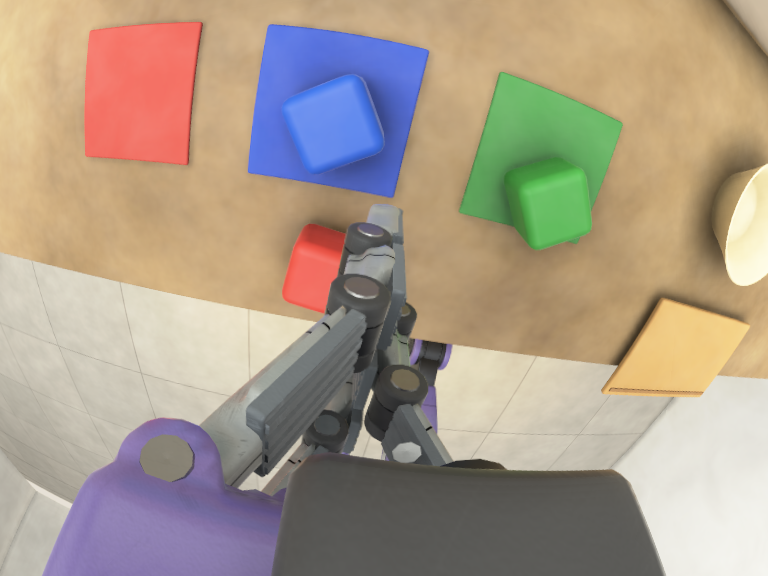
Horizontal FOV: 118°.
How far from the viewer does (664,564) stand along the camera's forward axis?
1310mm

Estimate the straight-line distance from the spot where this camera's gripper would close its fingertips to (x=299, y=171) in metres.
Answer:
0.143

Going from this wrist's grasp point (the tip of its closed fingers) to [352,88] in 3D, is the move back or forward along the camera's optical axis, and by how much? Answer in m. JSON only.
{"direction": "forward", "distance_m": 0.032}

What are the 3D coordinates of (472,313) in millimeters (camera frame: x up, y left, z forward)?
(-23, -78, 321)

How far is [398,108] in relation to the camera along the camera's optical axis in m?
0.229

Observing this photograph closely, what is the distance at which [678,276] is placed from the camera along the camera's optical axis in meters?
0.302

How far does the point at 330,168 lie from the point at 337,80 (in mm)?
53

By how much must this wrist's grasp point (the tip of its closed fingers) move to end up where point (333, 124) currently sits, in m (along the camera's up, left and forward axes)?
(0.099, 0.023, 0.043)

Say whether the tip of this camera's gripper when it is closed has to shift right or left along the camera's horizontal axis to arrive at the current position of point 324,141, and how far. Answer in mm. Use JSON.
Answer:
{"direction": "left", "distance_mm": 29}

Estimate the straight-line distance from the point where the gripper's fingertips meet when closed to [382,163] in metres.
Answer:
0.133

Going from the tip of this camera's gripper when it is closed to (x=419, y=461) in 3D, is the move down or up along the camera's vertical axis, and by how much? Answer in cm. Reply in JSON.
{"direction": "down", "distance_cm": 3.8}

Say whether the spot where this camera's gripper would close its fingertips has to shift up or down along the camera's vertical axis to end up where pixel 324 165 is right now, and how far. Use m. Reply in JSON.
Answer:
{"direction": "up", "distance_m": 0.078}

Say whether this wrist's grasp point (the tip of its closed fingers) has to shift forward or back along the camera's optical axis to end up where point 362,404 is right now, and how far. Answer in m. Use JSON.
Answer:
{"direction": "back", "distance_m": 0.040}

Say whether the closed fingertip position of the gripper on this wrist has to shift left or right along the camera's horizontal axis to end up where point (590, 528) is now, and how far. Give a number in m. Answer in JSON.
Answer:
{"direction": "right", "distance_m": 0.022}

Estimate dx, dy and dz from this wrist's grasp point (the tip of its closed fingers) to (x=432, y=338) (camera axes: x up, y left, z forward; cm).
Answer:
(-4.1, -5.0, 18.1)

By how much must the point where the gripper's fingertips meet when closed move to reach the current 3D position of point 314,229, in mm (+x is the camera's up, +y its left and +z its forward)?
(47, 44, 107)

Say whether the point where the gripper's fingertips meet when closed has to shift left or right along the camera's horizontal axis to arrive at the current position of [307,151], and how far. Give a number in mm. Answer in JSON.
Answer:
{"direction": "left", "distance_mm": 39}

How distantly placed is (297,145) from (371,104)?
0.050 meters

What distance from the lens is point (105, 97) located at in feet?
0.684

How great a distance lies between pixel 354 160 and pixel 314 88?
0.163 feet
